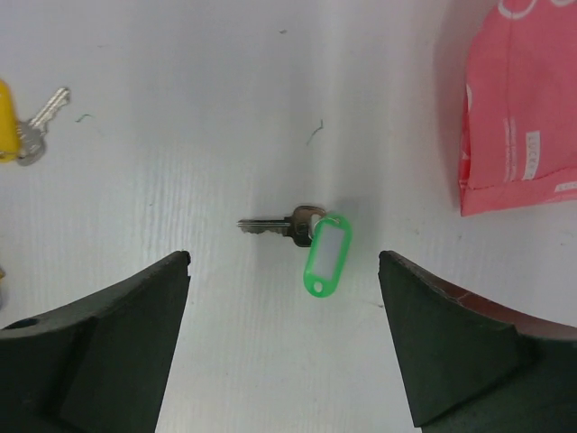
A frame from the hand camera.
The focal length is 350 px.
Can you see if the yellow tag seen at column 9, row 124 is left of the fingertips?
Yes.
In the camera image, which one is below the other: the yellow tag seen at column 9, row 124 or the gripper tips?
The gripper tips.
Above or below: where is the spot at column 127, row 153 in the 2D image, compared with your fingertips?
Above.
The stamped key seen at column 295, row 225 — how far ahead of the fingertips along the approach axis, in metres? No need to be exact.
0.05 metres.
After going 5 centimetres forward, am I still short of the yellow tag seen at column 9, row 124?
Yes.
